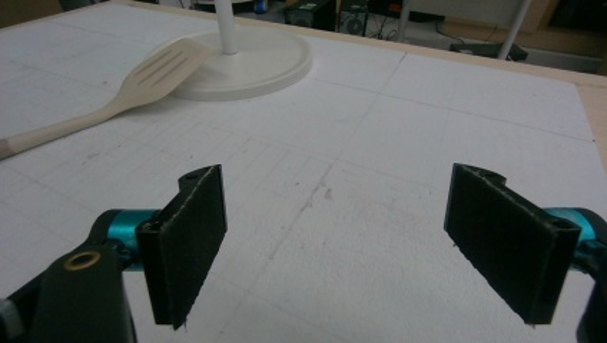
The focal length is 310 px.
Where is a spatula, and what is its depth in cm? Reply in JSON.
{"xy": [143, 79], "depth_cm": 33.1}
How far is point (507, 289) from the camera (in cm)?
7.6
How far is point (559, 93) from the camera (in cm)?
33.7
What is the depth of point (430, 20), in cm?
255.7
